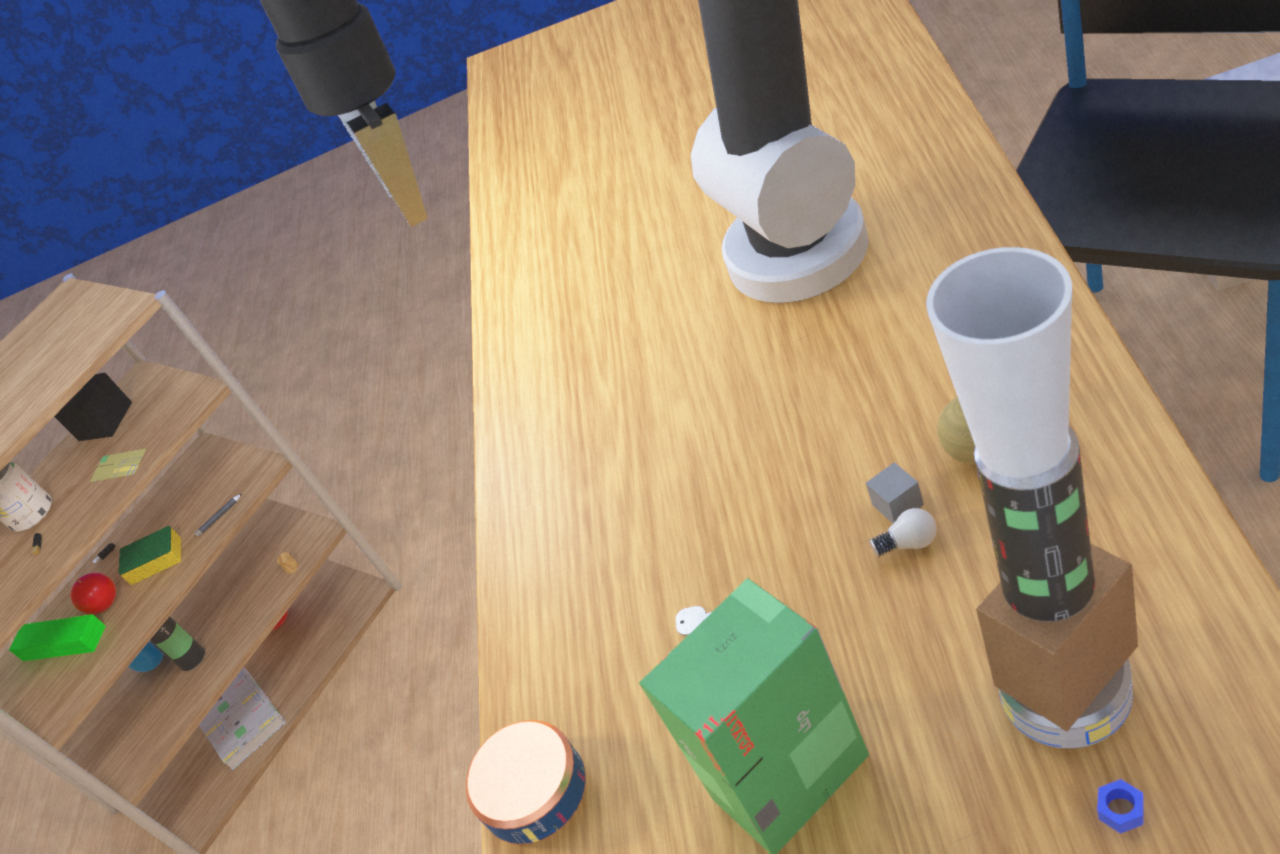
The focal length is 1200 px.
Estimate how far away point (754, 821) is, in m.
0.767
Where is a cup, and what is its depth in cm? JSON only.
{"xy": [1013, 370], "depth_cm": 55.3}
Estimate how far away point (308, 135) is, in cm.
369.9
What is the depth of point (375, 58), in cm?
87.5
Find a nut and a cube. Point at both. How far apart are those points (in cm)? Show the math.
Nut: at (1123, 793), depth: about 74.9 cm
Cube: at (894, 492), depth: about 93.7 cm
Offset across the image: about 20.5 cm
Depth offset = 93.7 - 74.9 = 18.8 cm
Total distance = sqrt(offset across the image^2 + depth offset^2) = sqrt(20.5^2 + 18.8^2) = 27.8 cm
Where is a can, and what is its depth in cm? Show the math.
Position in the image: (1041, 537)
Edge pixels: (992, 538), (1087, 518)
Span in the image = sqrt((1087 - 992)^2 + (538 - 518)^2) = 97 px
Real span: about 5.1 cm
Distance = focal length * real span / span in the image = 1200 * 5.1 / 97 = 63.1 cm
